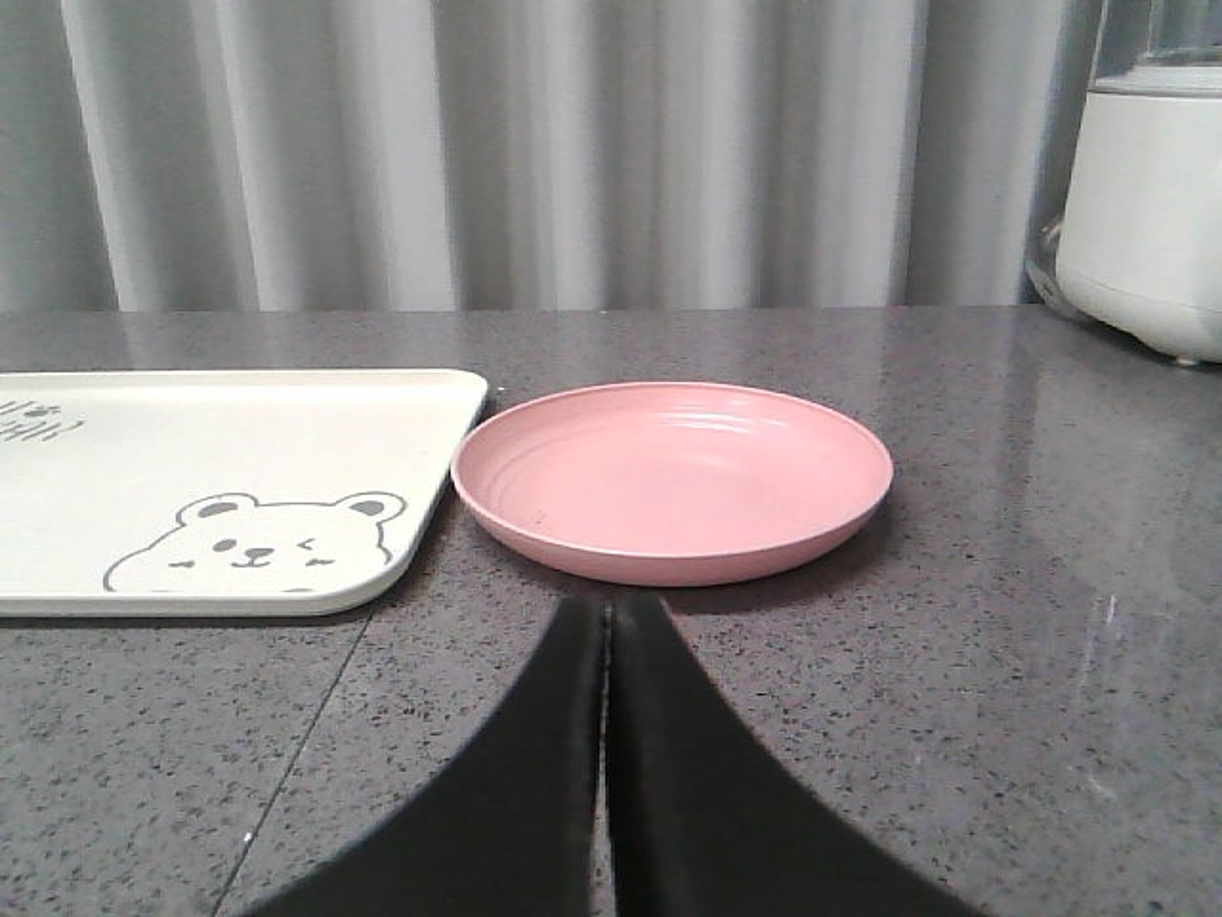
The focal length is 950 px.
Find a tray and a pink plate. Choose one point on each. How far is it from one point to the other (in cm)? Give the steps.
Tray: at (212, 478), depth ~ 46.8 cm
Pink plate: at (674, 474), depth ~ 45.5 cm
Difference in the image plane ~ 22.5 cm
Depth difference = 46.8 - 45.5 = 1.3 cm
Total distance = sqrt(difference in the image plane**2 + depth difference**2) = sqrt(22.5**2 + 1.3**2) = 22.5 cm
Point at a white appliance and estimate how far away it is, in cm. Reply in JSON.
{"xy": [1154, 182], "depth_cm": 58.2}
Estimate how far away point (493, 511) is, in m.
0.41
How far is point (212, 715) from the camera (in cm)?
30.7
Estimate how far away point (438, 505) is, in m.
0.44
